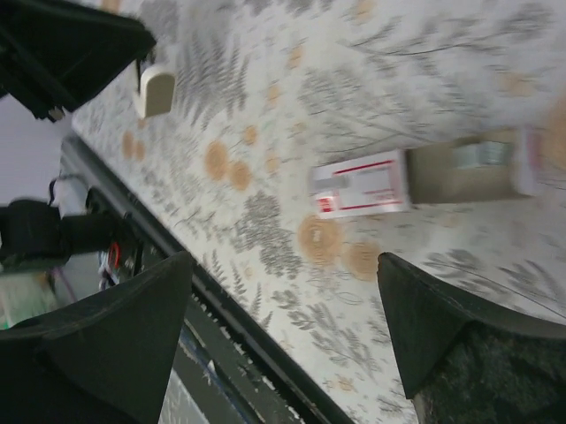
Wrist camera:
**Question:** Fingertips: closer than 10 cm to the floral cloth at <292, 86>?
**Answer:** no

